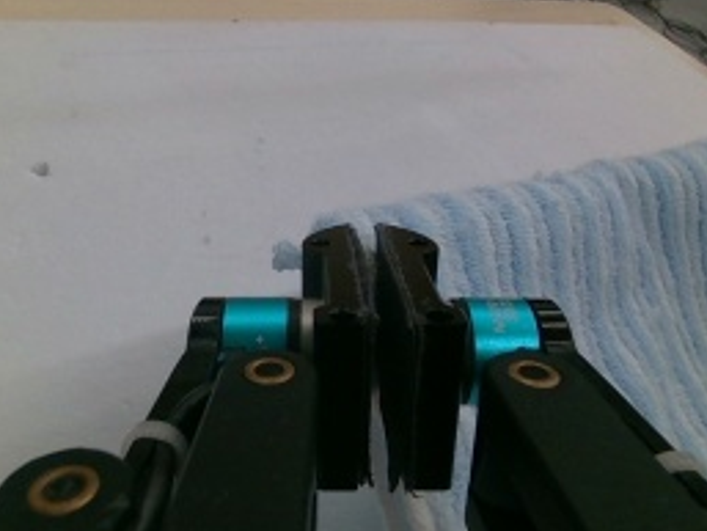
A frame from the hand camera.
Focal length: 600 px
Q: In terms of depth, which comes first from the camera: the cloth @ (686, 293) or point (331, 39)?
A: cloth @ (686, 293)
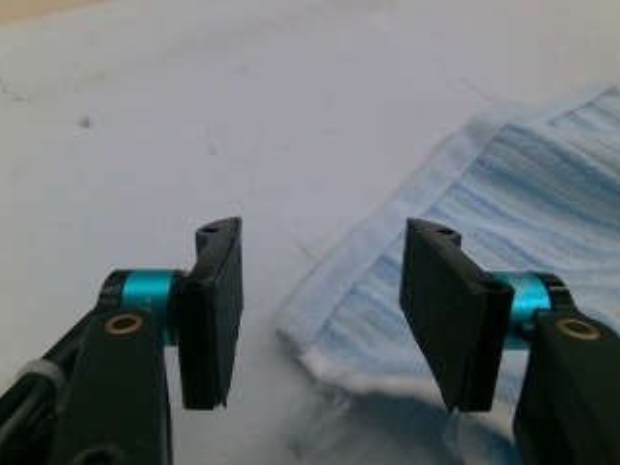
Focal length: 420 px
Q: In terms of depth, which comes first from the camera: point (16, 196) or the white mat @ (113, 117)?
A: point (16, 196)
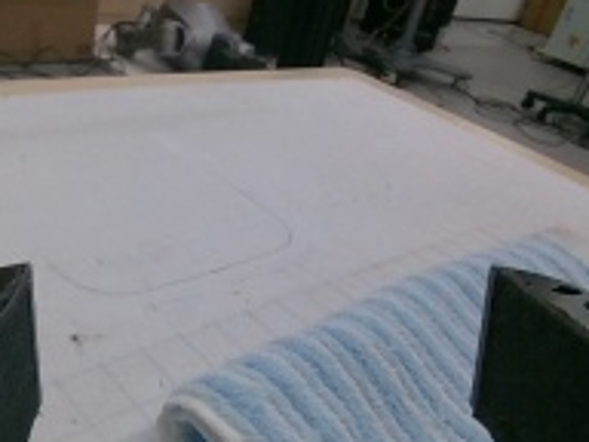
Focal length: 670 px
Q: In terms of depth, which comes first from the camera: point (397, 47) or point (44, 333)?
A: point (44, 333)
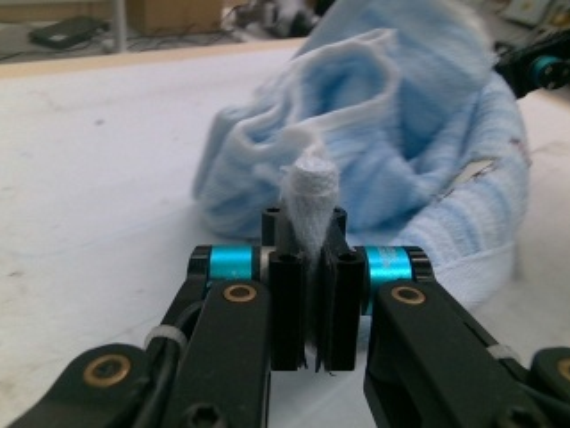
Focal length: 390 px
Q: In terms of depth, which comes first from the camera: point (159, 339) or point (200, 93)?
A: point (159, 339)
